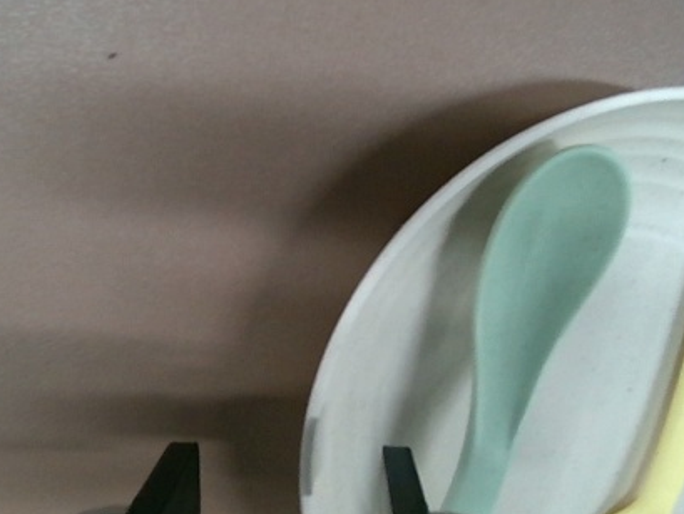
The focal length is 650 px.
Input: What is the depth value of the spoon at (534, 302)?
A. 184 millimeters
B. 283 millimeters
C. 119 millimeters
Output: A.
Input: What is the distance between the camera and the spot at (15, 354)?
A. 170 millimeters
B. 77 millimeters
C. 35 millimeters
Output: A.
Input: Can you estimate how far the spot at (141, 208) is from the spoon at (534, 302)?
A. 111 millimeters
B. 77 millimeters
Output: A.
